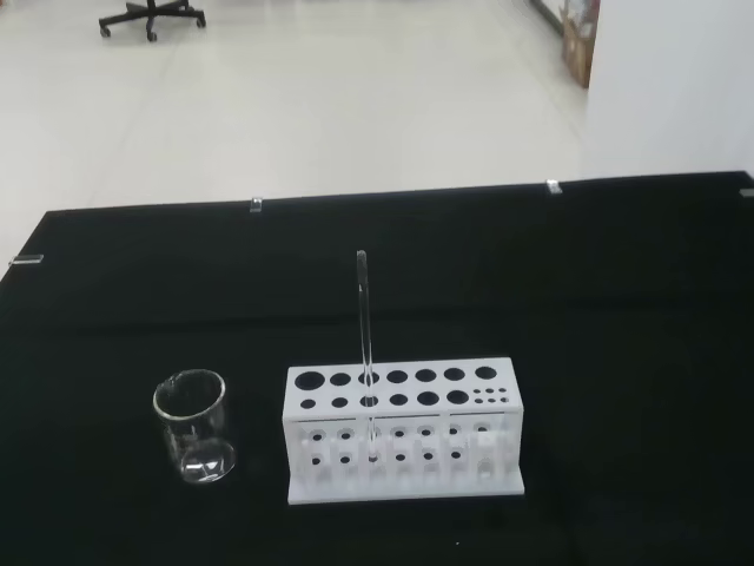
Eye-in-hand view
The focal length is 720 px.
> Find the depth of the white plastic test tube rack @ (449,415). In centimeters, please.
It's 68.1 centimeters away.
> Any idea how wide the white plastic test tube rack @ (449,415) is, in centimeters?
Just about 13.2 centimeters.
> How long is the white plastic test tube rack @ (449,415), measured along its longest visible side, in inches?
It's 8.9 inches long.
